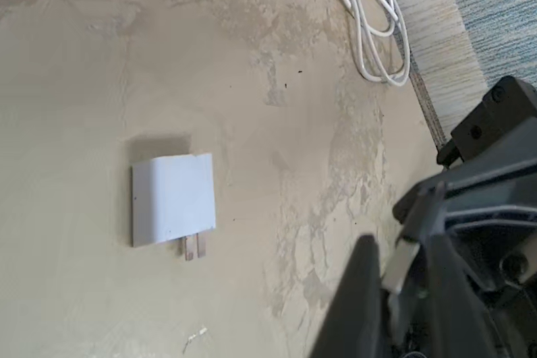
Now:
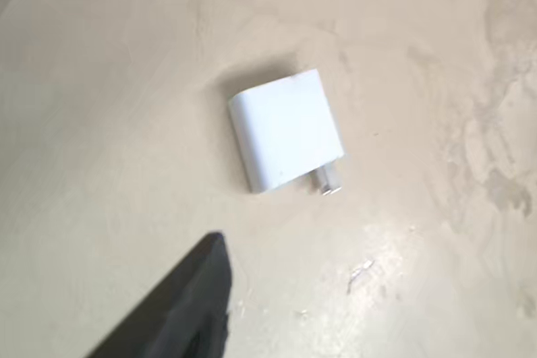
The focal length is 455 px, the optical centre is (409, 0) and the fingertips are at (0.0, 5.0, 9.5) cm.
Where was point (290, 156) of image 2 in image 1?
[177, 219]
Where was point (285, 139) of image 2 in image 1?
[176, 204]
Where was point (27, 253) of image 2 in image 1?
out of view
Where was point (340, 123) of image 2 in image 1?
[217, 201]
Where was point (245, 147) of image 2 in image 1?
[141, 205]
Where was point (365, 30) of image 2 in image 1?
[245, 131]
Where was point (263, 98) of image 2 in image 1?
[168, 167]
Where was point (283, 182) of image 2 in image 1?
[162, 241]
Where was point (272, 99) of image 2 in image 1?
[175, 169]
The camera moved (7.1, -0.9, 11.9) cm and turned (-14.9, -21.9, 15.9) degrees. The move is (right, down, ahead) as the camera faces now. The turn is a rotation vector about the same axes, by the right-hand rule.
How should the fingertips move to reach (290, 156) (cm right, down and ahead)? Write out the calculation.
Same point in image 1: (177, 219)
Lens distortion: small
Corrected for the turn = (177, 219) rotated by (14.9, 21.9, -15.9) degrees = (418, 98)
Shift in x = 418 - 290 = 128 px
Pixels from centre = 418 - 409 = 9 px
Depth = (focal length * move right - pixels from centre * move ahead) / shift = (455 * 7.1 - 9 * 11.9) / 128 = (3230.5 - 107.1) / 128 = 3123.4 / 128 = 24.4 cm
Right of the camera ~ -6.3 cm
Down from the camera ~ 7.8 cm
Offset = (right, down, depth) - fingertips = (-6.3, 7.8, 24.4) - (0.0, 5.0, 9.5) = (-6.3, 2.8, 14.9) cm
Would the fingertips close on that exact spot? no
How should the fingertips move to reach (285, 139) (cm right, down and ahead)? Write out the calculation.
Same point in image 1: (176, 204)
Lens distortion: small
Corrected for the turn = (176, 204) rotated by (14.9, 21.9, -15.9) degrees = (414, 87)
Shift in x = 414 - 285 = 129 px
Pixels from centre = 414 - 409 = 5 px
Depth = (focal length * move right - pixels from centre * move ahead) / shift = (455 * 7.1 - 5 * 11.9) / 129 = (3230.5 - 59.5) / 129 = 3171 / 129 = 24.6 cm
Right of the camera ~ -6.7 cm
Down from the camera ~ 7.0 cm
Offset = (right, down, depth) - fingertips = (-6.7, 7.0, 24.6) - (0.0, 5.0, 9.5) = (-6.7, 2.0, 15.1) cm
Would the fingertips close on that exact spot? no
